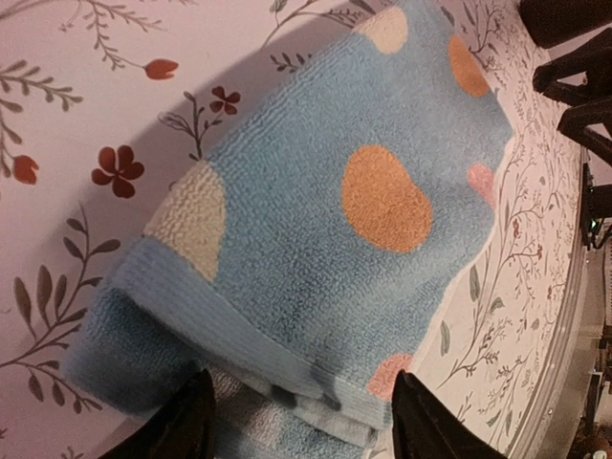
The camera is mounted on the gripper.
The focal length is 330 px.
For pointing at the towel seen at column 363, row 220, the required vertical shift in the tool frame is up.
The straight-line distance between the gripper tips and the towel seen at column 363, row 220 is 6.1 centimetres.
